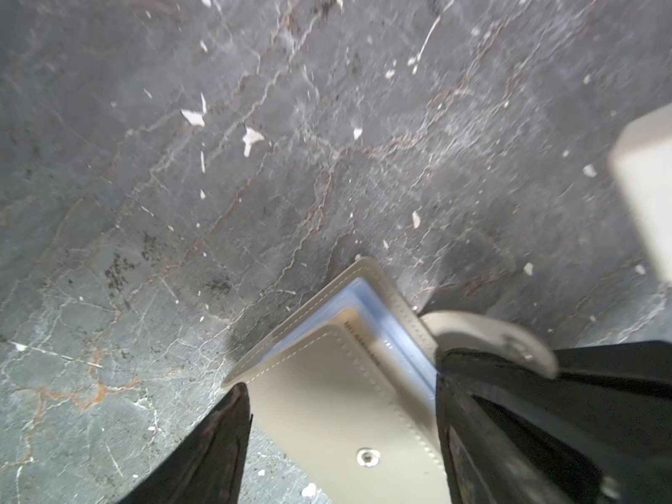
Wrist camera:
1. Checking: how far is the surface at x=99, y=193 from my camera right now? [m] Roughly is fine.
Looks like 0.12 m.
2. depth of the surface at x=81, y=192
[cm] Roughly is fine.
Close to 12 cm.
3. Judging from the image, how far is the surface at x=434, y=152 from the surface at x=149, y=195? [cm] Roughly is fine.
Somewhere around 13 cm.
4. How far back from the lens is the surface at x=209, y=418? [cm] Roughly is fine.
Around 8 cm.
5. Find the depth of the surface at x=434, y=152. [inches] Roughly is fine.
I'd estimate 5 in.
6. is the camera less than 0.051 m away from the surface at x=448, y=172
nope
